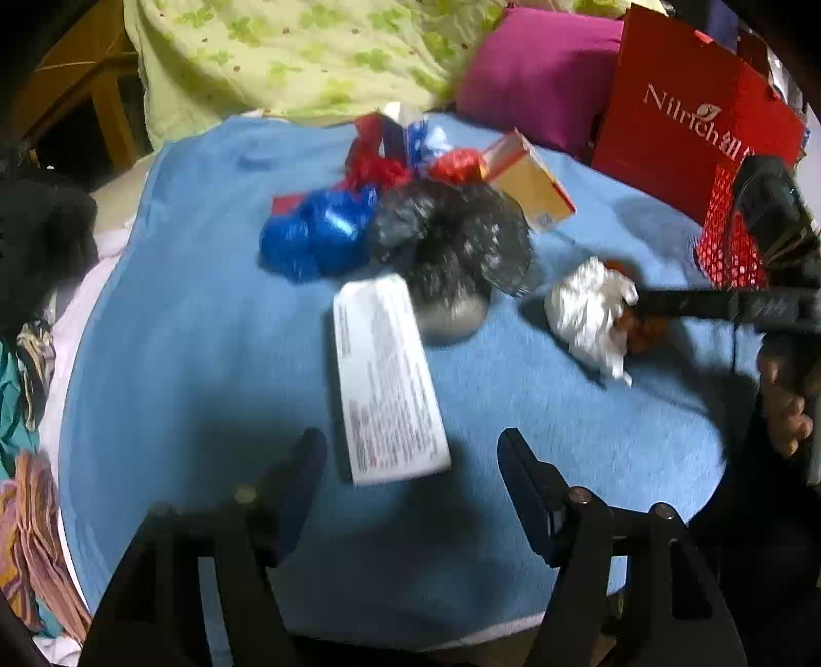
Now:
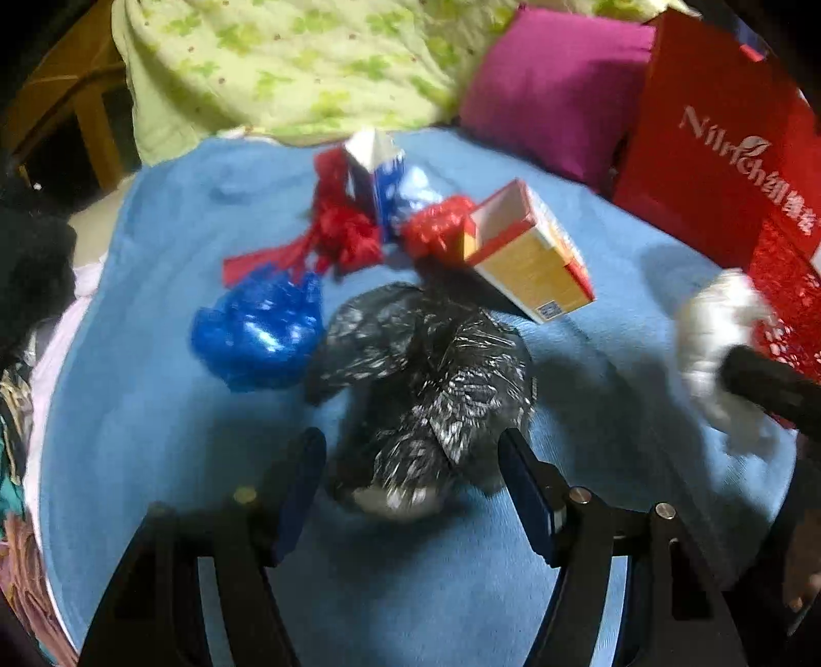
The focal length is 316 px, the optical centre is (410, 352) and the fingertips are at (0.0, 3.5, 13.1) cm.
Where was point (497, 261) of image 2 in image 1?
[504, 180]
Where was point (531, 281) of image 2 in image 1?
[529, 197]
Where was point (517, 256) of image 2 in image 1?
[518, 176]
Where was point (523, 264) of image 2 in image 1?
[522, 182]
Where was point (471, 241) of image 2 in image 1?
[484, 169]
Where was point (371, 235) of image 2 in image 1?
[405, 175]
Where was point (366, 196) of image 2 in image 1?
[395, 151]
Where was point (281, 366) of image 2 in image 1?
[350, 246]
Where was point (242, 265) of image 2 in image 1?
[292, 201]
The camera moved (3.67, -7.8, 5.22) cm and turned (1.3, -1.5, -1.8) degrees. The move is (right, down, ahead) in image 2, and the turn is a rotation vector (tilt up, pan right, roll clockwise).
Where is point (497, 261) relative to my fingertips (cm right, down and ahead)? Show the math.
Same point in image 1: (504, 180)
Lens distortion: too large to triangulate
Estimated depth ≈ 15.5 cm
Right of the camera ≈ 4.5 cm
Down from the camera ≈ -4.7 cm
From the fingertips = (right, down, depth) − fingertips = (4.5, -4.7, 15.5) − (0.0, 3.5, 13.1) = (4.5, -8.2, 2.4) cm
Between the fingers? no
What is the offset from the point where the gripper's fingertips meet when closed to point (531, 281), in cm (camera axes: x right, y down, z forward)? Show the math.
Same point in image 1: (529, 197)
Lens distortion: too large to triangulate
Estimated depth ≈ 16.2 cm
Right of the camera ≈ 6.7 cm
Down from the camera ≈ -3.9 cm
From the fingertips = (right, down, depth) − fingertips = (6.7, -3.9, 16.2) − (0.0, 3.5, 13.1) = (6.7, -7.4, 3.1) cm
Between the fingers? no
